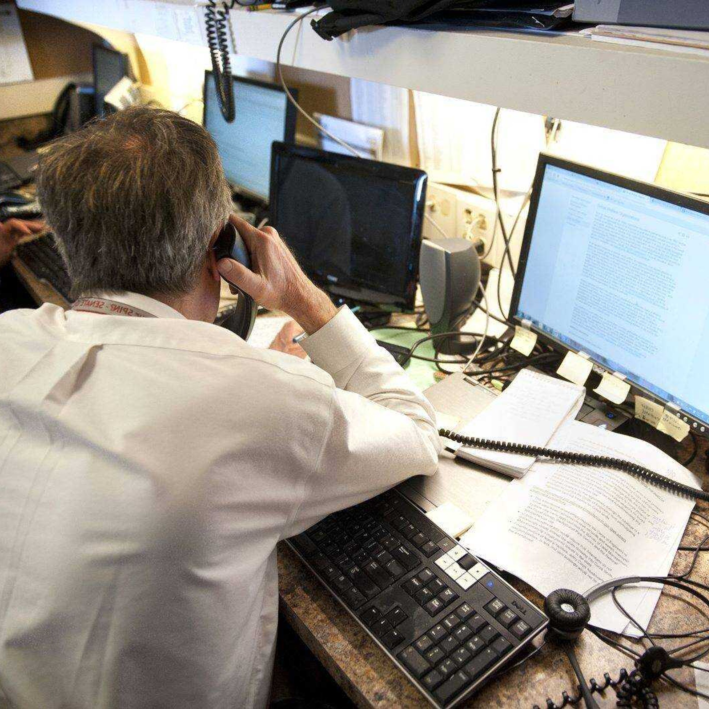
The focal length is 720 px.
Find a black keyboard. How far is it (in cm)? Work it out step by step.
Position in the image: (419, 596)
Opposite edges: (323, 519), (506, 662)
Span in the image = √((506 − 323)² + (662 − 519)²) = 232 px
True span ≈ 30.5 cm
Distance = focal length × true span / span in the image = 720 × 30.5 / 232 = 94.7 cm
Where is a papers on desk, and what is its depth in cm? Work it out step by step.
Position in the image: (589, 523)
Opposite edges: (461, 540), (689, 514)
Span in the image = √((689 − 461)² + (540 − 514)²) = 229 px
True span ≈ 33.7 cm
Distance = focal length × true span / span in the image = 720 × 33.7 / 229 = 106.0 cm
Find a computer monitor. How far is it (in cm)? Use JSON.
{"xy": [654, 288], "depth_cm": 115.3}
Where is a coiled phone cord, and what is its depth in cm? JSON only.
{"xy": [586, 460], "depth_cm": 115.2}
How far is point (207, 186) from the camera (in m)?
0.986
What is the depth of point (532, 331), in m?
1.399
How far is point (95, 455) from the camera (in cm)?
80.0
